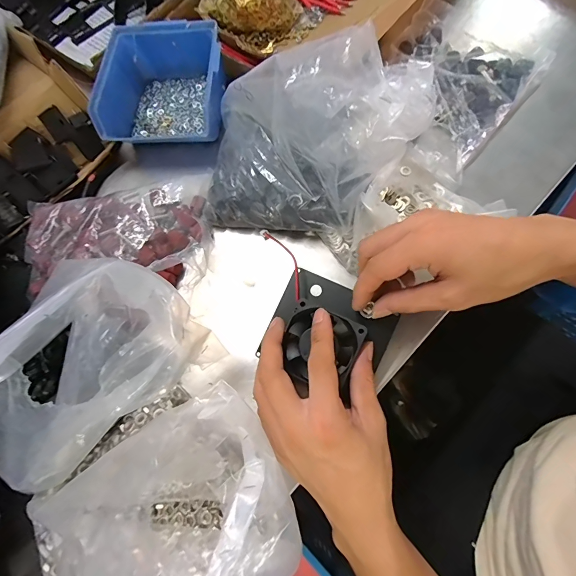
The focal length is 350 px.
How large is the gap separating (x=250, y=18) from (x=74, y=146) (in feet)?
0.83

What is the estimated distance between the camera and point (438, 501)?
0.43 metres

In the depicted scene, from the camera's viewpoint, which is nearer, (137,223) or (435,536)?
(137,223)

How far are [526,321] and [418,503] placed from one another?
0.29 meters

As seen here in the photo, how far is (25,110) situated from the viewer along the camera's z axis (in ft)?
1.24

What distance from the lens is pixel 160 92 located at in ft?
1.43

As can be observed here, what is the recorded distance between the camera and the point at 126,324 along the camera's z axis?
0.28 meters

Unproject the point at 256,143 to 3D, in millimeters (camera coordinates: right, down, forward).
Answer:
(-30, -141, 341)

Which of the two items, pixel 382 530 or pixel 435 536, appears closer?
pixel 382 530

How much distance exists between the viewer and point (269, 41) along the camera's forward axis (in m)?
0.43

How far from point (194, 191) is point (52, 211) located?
140mm

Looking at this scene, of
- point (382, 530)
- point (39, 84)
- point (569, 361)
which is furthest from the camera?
point (569, 361)

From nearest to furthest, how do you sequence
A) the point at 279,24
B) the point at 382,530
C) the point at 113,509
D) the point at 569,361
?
the point at 382,530, the point at 113,509, the point at 279,24, the point at 569,361

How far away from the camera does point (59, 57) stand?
17.81 inches

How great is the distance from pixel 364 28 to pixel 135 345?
0.897 ft

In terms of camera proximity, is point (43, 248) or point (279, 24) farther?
point (279, 24)

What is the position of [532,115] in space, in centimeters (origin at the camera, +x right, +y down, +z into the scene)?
(26.5, -18.6, 38.0)

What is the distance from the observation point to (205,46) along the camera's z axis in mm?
396

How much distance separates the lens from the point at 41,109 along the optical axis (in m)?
0.38

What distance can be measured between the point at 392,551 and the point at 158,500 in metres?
0.18

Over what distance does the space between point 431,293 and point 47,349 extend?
1.020 ft

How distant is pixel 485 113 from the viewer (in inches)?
14.35

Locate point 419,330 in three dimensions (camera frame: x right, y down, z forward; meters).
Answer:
(0.116, 0.037, 0.308)
